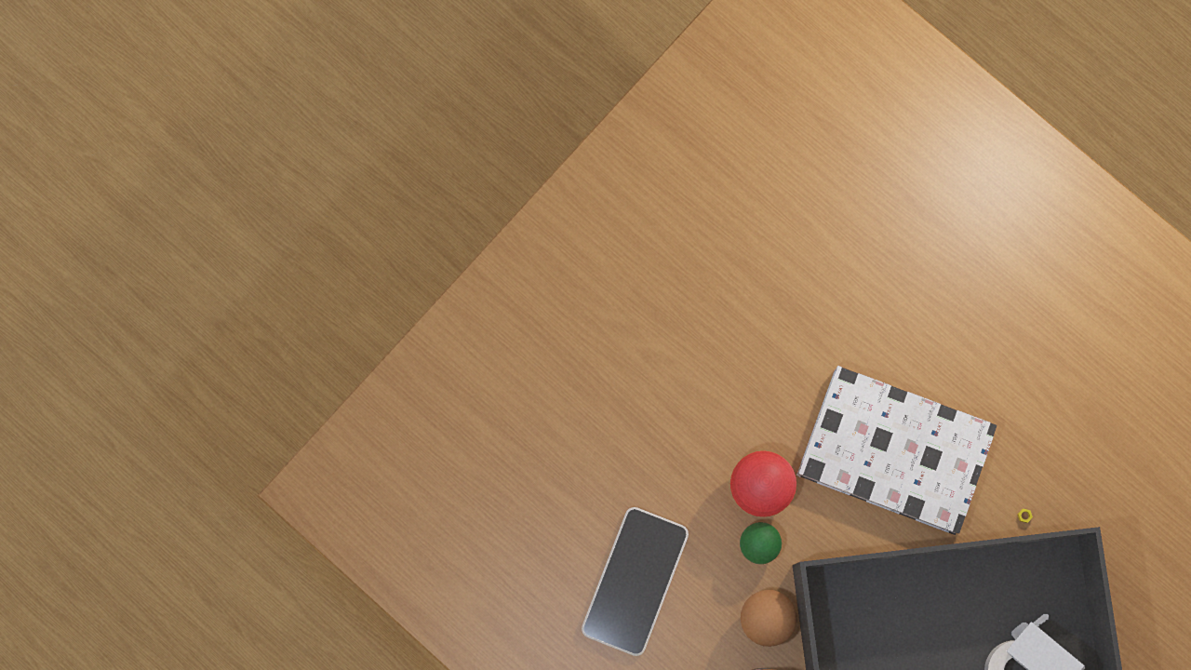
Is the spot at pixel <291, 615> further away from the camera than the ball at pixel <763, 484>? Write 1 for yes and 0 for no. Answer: 1
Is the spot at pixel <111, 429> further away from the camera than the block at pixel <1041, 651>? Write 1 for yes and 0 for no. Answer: 1
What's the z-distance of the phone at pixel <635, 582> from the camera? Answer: 1.98 m
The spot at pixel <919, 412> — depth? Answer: 1.99 m
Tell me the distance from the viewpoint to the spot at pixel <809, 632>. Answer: 1.91 m
